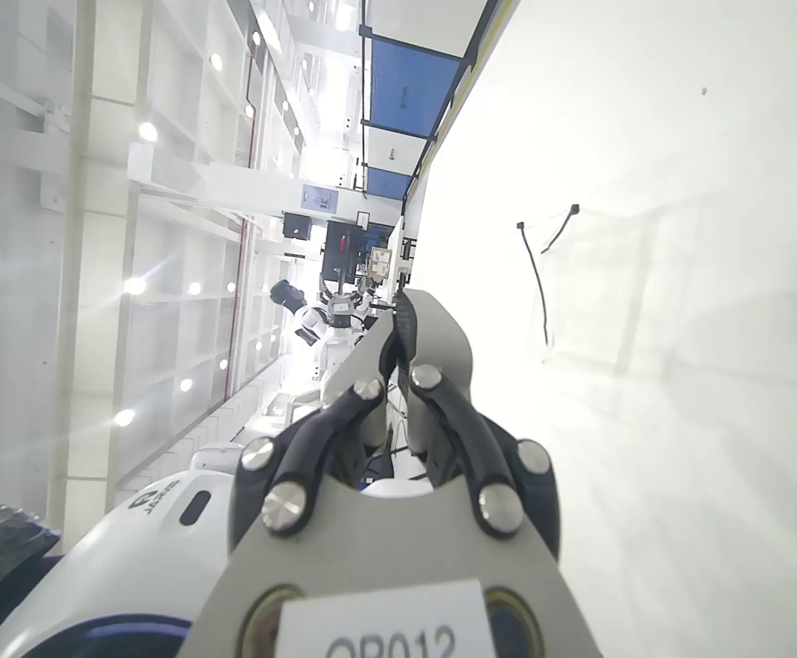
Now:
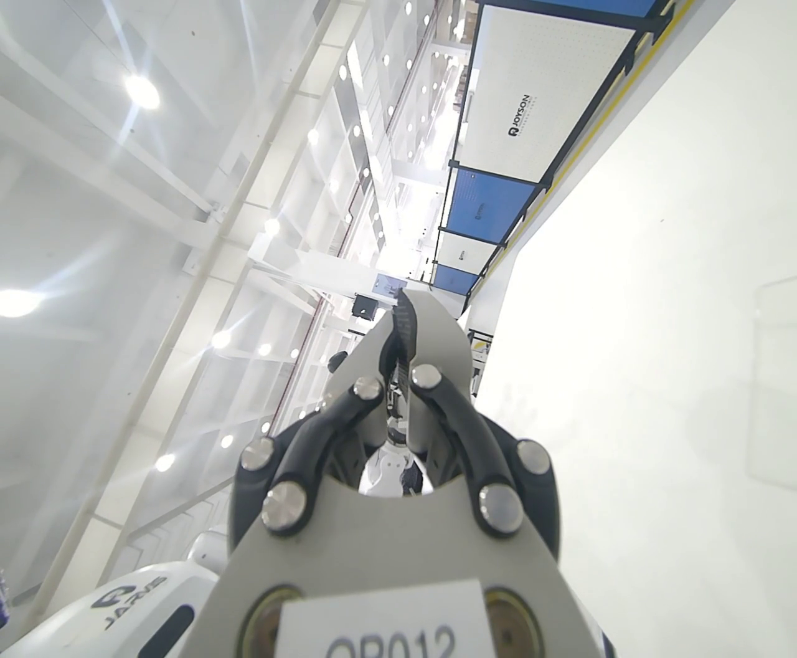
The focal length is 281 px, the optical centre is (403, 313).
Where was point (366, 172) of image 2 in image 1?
[257, 38]
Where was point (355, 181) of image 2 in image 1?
[245, 52]
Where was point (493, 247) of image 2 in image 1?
[423, 141]
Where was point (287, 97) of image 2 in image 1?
out of view
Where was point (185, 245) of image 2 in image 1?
[28, 171]
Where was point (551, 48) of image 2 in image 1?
out of view
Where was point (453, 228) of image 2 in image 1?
[377, 121]
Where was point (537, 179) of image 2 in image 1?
[461, 53]
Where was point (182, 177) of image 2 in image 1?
out of view
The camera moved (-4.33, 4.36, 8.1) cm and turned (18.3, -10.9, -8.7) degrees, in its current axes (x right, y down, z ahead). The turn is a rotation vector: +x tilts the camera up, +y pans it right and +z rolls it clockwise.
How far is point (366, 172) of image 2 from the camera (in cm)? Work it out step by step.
Same point in image 1: (257, 38)
Lens distortion: small
Corrected for the turn = (257, 38) rotated by (-18.3, 10.9, 8.7) degrees = (367, 175)
Shift in y = 175 - 172 = 3 px, too small to triangulate
Estimated depth ≈ 910.9 cm
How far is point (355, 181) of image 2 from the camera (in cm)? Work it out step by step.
Same point in image 1: (245, 52)
Lens distortion: small
Corrected for the turn = (245, 52) rotated by (-18.3, 10.9, 8.7) degrees = (356, 183)
Shift in y = 183 - 181 = 2 px, too small to triangulate
Estimated depth ≈ 879.5 cm
